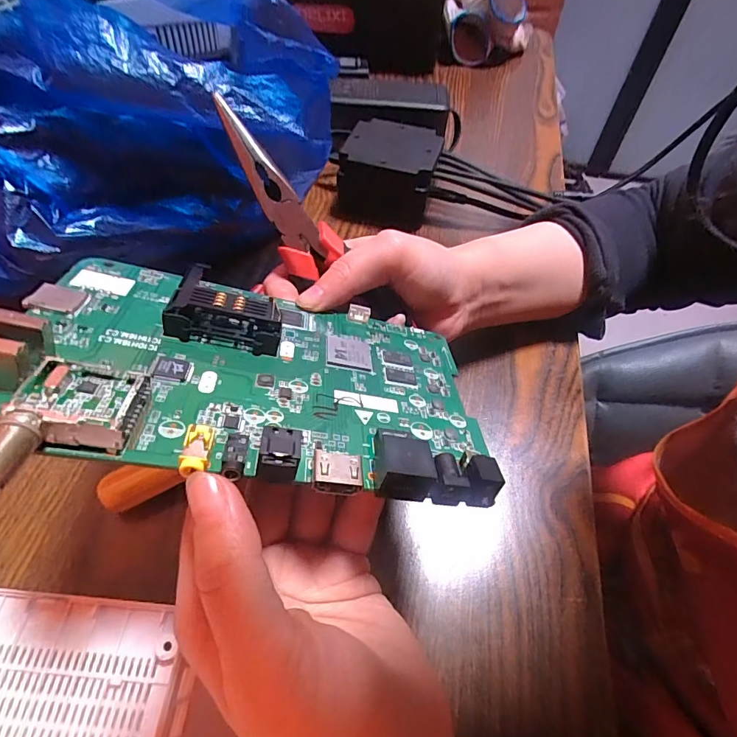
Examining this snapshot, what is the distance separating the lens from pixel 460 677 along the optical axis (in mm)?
184

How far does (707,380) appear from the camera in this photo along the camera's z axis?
1.598 ft

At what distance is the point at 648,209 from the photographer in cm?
30.0

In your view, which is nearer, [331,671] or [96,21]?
[331,671]

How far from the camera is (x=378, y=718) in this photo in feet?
0.33

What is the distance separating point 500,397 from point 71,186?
0.28 metres

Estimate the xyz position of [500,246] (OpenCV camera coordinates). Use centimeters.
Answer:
(8.1, -7.3, 26.5)

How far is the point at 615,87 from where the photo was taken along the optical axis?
4.435ft

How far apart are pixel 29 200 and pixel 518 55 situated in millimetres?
613

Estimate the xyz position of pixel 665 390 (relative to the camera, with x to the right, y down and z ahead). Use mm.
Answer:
(353, 29, 499)

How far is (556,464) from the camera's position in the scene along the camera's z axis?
0.814 feet

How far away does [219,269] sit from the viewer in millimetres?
320

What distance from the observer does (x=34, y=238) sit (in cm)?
22.9

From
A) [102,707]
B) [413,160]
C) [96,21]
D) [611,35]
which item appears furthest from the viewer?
[611,35]

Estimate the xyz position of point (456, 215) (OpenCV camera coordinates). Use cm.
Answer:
(8.0, -13.4, 39.2)

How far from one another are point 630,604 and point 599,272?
260 mm

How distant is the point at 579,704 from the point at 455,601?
0.222 feet

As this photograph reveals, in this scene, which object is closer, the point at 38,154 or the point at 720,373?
the point at 38,154

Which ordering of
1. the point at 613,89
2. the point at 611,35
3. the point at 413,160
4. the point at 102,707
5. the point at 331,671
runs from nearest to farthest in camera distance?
the point at 331,671
the point at 102,707
the point at 413,160
the point at 611,35
the point at 613,89

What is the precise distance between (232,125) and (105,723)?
0.24 metres

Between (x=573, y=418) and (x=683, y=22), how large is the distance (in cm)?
161.0

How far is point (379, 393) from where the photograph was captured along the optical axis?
172 mm

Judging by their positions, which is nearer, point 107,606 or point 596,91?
point 107,606
